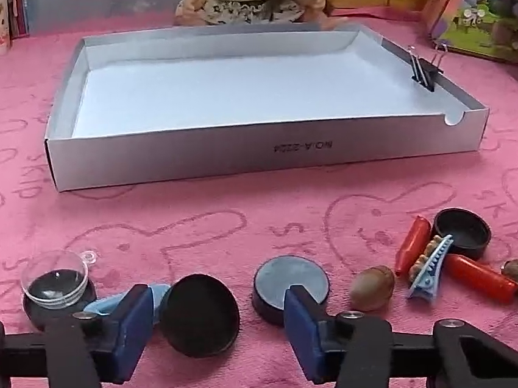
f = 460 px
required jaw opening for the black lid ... 33 mm
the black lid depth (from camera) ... 169 mm
